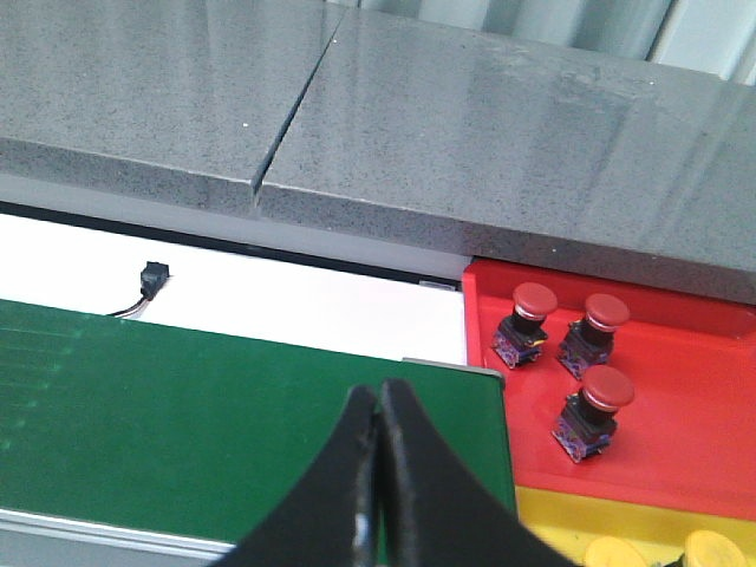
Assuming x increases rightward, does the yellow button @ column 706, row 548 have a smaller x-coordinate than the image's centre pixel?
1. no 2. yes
1.
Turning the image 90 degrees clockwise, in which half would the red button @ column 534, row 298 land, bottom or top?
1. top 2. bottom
2.
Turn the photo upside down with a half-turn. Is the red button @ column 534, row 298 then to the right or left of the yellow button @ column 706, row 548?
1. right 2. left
1.
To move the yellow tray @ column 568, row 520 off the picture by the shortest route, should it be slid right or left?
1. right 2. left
1.
